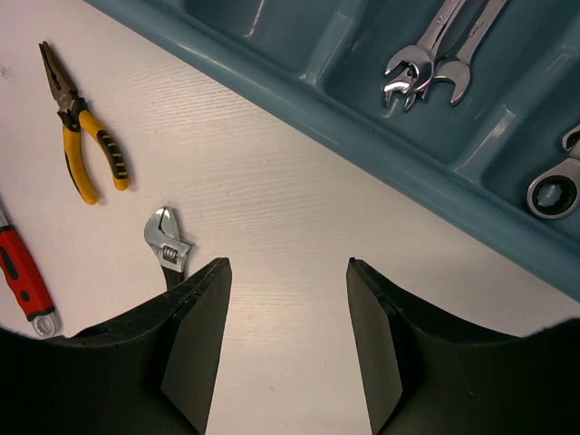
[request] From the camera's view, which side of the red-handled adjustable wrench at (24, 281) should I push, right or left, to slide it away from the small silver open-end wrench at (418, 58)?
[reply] right
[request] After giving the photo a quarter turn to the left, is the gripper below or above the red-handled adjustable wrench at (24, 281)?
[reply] above
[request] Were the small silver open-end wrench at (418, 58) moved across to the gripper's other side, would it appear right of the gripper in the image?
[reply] no
